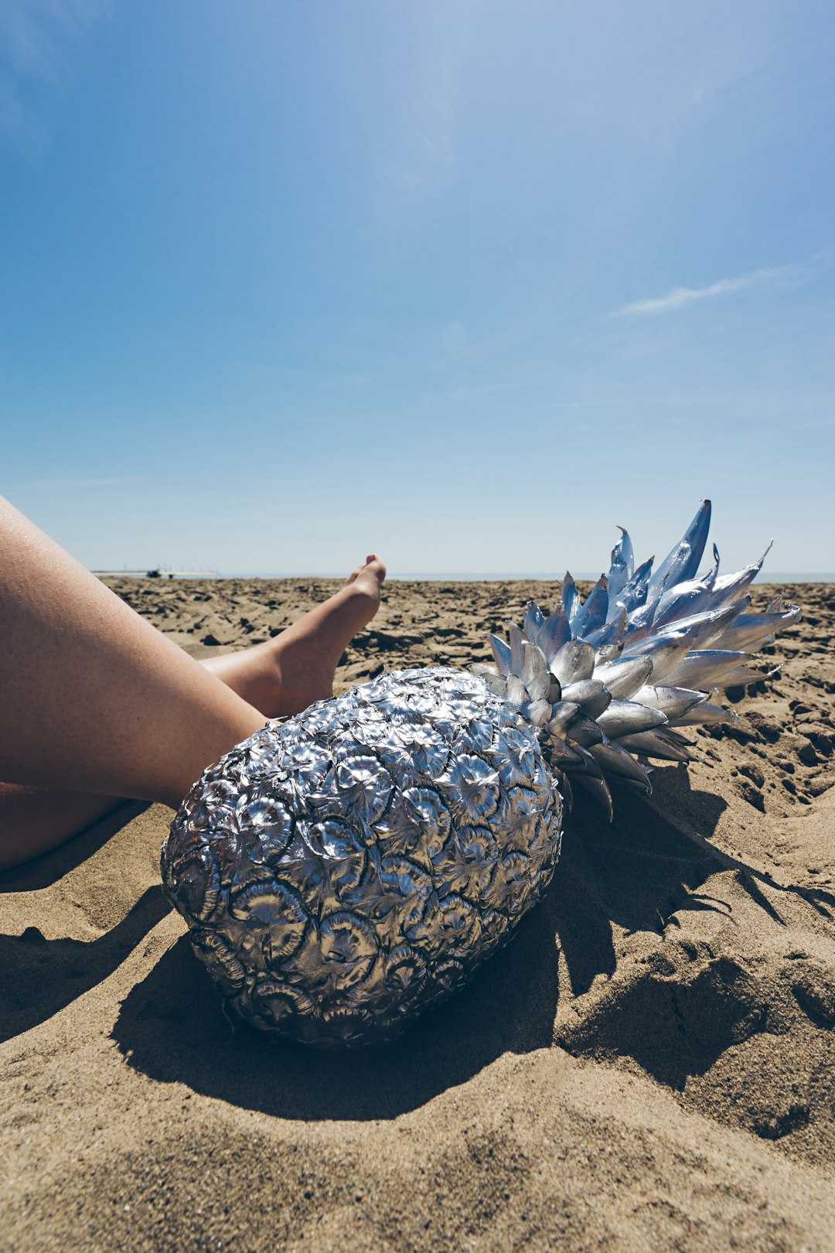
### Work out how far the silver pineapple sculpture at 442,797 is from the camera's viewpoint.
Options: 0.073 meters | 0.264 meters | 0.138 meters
0.264 meters

